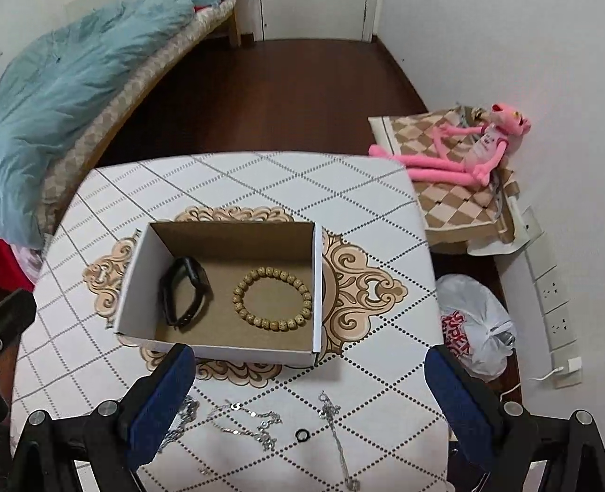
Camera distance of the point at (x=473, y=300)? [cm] Around 60.9 cm.
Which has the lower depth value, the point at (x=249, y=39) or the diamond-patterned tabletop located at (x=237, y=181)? The diamond-patterned tabletop located at (x=237, y=181) is closer to the camera.
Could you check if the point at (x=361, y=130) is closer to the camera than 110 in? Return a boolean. true
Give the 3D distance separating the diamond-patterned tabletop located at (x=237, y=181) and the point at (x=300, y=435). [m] Approximately 0.326 m.
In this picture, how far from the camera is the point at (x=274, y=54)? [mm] 1706 mm or so.
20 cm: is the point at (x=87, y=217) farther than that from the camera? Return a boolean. true
